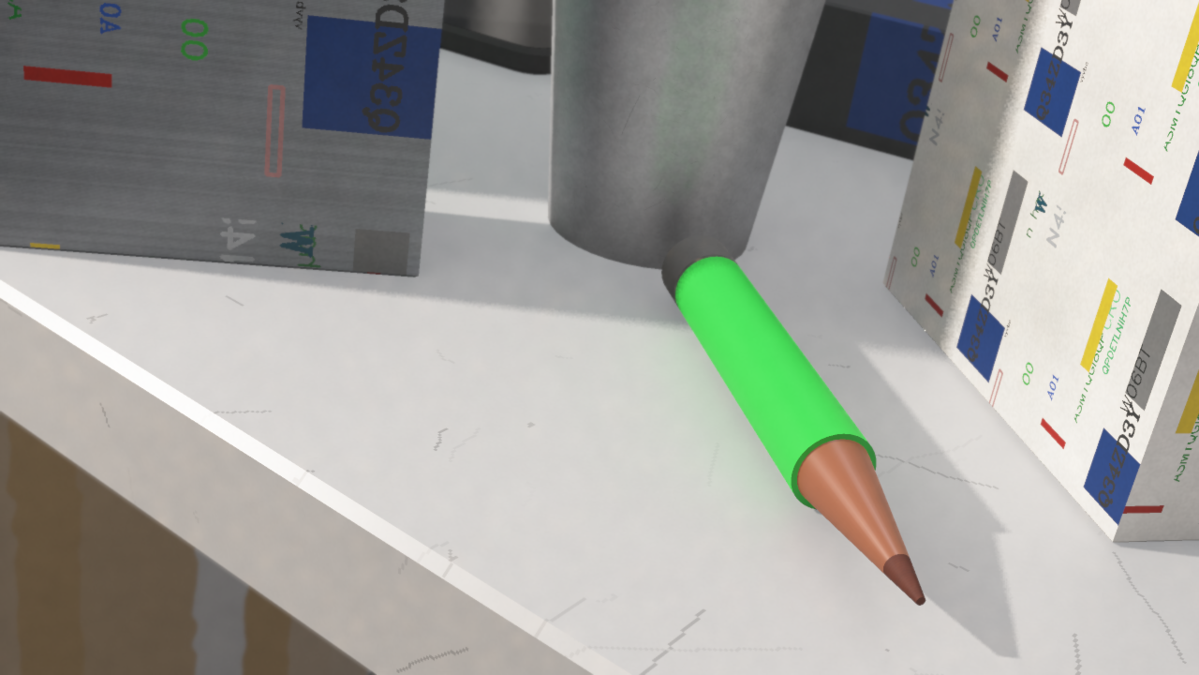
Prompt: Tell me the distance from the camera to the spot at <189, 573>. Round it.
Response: 124 centimetres

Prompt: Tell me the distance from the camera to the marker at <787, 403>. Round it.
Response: 26 centimetres

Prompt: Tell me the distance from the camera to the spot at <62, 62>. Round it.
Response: 28 centimetres

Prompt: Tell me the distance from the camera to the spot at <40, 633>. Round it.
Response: 113 centimetres

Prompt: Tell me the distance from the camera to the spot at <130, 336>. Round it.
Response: 27 centimetres

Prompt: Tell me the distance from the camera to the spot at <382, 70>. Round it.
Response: 29 centimetres

